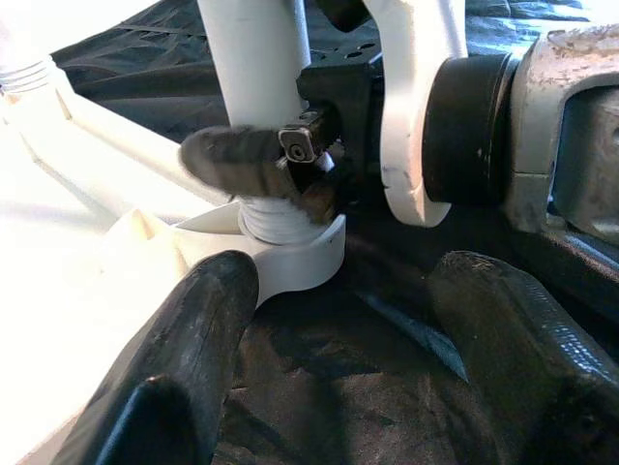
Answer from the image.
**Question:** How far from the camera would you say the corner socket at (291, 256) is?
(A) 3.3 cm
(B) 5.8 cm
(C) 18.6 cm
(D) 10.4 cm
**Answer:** C

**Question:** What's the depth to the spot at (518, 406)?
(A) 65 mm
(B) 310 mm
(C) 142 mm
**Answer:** A

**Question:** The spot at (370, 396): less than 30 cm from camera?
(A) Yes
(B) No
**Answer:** A

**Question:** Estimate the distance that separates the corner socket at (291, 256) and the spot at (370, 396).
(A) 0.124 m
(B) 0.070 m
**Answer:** B

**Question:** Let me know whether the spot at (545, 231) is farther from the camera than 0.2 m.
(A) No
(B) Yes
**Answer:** A

